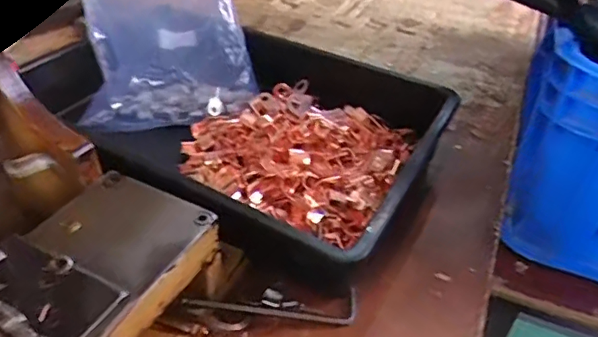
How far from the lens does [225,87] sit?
1.777 feet

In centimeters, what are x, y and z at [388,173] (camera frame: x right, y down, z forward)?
(7.5, 0.4, 42.4)

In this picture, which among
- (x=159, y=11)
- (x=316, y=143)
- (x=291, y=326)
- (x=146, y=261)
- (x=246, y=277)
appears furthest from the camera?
(x=159, y=11)

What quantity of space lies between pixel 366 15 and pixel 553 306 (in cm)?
52.2

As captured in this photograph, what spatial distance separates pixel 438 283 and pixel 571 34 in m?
0.23

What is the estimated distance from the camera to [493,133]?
542 mm

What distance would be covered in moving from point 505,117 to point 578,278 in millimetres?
204

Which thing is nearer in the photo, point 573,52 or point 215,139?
point 573,52

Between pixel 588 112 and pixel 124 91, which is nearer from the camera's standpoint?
pixel 588 112

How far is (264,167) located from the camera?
1.383 feet

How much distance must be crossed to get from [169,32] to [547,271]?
449 millimetres

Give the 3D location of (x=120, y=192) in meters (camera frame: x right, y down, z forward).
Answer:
(-0.114, 0.015, 0.323)

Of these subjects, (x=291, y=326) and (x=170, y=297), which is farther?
(x=291, y=326)

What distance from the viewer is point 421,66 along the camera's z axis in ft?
2.13

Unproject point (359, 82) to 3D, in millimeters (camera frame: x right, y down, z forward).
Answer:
(60, -85, 501)

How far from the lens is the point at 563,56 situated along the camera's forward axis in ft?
1.27

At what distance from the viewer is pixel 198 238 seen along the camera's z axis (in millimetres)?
299

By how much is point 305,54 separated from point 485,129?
0.21 metres

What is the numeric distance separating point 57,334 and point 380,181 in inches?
10.58

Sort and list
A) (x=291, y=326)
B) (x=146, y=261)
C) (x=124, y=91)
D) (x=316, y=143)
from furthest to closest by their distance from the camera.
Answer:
(x=124, y=91)
(x=316, y=143)
(x=291, y=326)
(x=146, y=261)

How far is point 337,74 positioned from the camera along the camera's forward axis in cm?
51.3

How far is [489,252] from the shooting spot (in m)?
0.41

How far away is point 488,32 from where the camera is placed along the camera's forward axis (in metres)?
0.77
